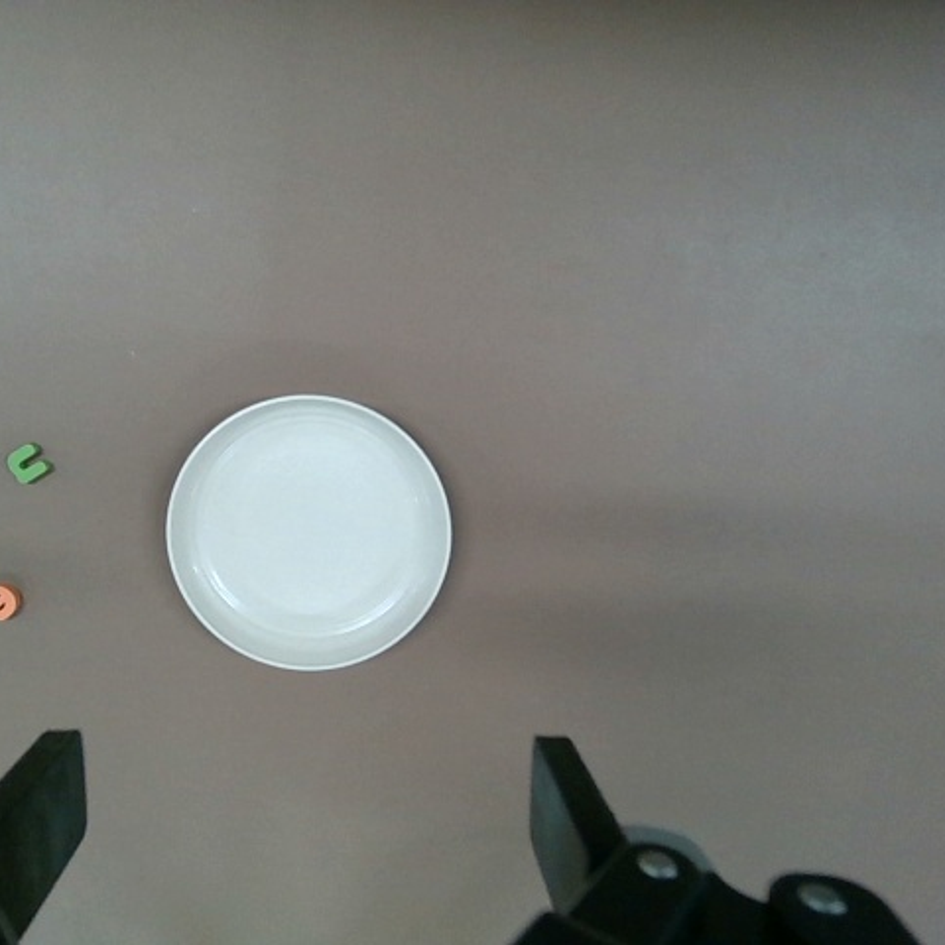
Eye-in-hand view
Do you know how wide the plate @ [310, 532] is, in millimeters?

about 199 mm

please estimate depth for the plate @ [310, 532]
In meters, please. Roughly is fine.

about 0.55 m

